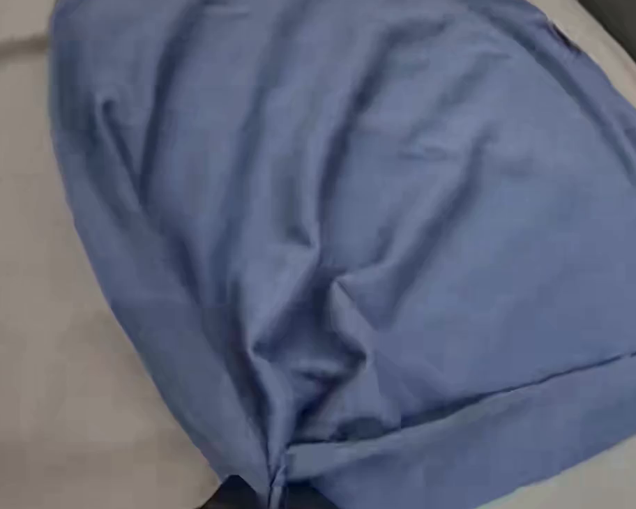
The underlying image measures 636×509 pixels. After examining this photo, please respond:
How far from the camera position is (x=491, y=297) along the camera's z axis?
20.3 centimetres

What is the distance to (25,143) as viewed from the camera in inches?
5.96

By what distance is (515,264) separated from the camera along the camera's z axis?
0.712 ft

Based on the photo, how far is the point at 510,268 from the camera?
21.4 centimetres

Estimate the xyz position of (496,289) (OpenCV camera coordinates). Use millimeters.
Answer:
(98, 16, 205)

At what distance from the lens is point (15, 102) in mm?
159

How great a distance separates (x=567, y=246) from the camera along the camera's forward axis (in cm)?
24.3

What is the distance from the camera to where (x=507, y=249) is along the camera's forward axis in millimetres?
218

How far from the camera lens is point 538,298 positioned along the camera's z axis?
0.709ft

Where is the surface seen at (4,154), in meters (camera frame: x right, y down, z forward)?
(-0.145, -0.054, 0.145)

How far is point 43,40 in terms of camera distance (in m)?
0.181
